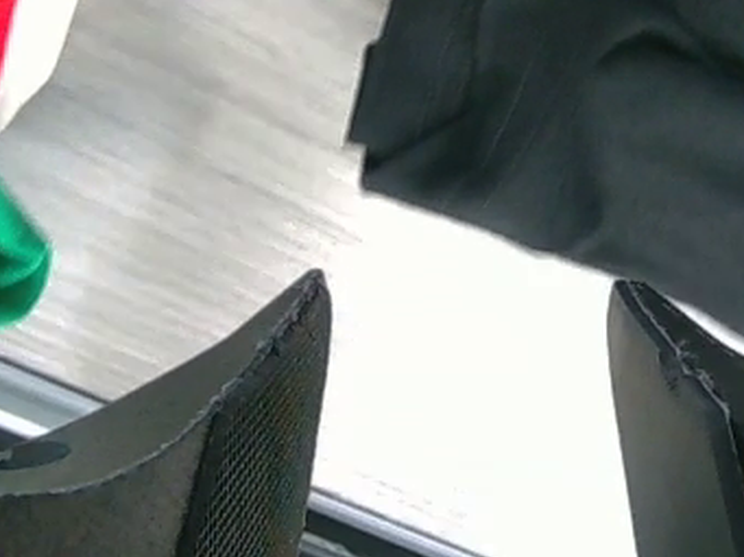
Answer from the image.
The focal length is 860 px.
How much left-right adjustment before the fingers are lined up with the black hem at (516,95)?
right by 0.8 cm
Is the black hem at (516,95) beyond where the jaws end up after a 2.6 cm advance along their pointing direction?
yep
